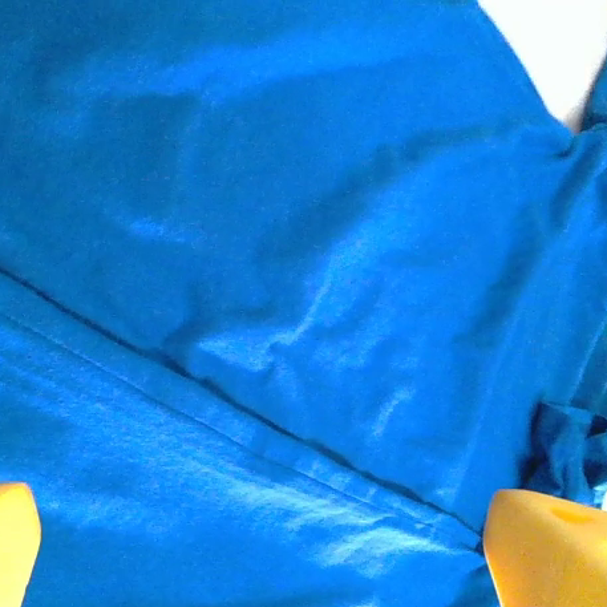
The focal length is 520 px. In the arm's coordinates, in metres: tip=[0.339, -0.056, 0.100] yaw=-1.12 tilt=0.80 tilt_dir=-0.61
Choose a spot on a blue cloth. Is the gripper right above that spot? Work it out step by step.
Blue cloth: at (263, 279)
Where the gripper would land: (74, 415)
Offset right in the image ≈ 0.070 m
Offset up in the image ≈ 0.041 m
Image right, in the arm's axes = (cos(yaw), sin(yaw)) = (cos(-1.12), sin(-1.12)) = (0.436, -0.900)
Image up, in the arm's axes = (-sin(yaw), cos(yaw)) = (0.900, 0.436)
Move = offset right × image right + offset up × image up = 0.070 × (0.436, -0.900) + 0.041 × (0.900, 0.436) = (0.067, -0.045) m
Goal = tip + move = (0.339, -0.056) + (0.067, -0.045) = (0.406, -0.101) m
Length of the move = √(0.067² + (-0.045)²) = 0.081 m
Lined up (within 0.02 m)? 0.081 ≥ 0.02, so no
